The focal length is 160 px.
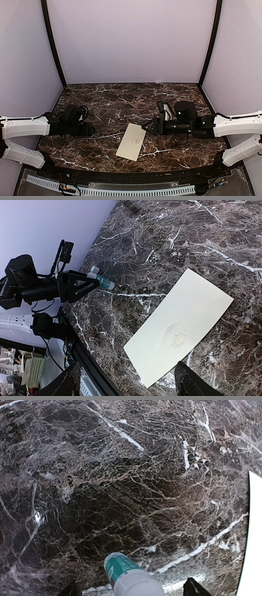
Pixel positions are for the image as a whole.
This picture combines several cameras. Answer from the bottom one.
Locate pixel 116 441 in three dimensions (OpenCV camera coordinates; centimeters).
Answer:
(-1.5, -5.9, 16.4)

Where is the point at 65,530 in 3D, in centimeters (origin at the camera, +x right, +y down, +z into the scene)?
(-5.9, 2.9, 13.7)

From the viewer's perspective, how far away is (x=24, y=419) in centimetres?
14.3

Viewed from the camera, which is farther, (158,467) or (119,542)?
(158,467)

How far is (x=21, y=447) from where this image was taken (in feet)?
0.453

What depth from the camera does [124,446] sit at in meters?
0.165

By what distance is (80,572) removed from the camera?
133mm

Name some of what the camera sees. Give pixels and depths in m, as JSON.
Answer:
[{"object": "white-capped green tube", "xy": [133, 584], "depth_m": 0.067}]

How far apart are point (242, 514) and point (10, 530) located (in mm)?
275

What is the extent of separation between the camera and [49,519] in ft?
0.442

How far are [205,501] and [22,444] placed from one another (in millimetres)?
212

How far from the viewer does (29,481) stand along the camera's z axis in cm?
13.6

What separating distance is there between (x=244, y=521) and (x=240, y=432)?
0.155m

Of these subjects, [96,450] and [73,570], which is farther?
[96,450]

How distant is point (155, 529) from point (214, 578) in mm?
101

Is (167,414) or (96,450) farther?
(167,414)

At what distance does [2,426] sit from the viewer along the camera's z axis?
0.445 feet

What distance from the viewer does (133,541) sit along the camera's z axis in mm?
149
